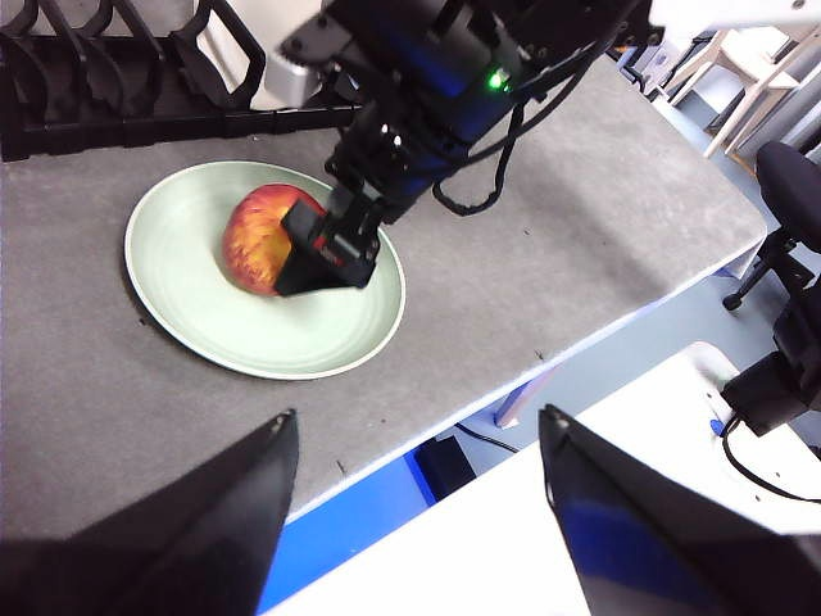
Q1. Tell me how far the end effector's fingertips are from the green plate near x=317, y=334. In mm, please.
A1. 299 mm

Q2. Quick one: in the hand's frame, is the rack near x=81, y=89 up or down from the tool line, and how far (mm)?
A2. up: 72 mm

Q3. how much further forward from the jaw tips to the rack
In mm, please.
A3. 331 mm

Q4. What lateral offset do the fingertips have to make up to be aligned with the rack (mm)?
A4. left: 242 mm

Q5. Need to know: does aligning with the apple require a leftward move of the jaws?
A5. yes

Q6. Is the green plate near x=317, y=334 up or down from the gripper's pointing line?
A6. down

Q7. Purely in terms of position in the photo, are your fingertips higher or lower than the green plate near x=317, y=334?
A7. lower

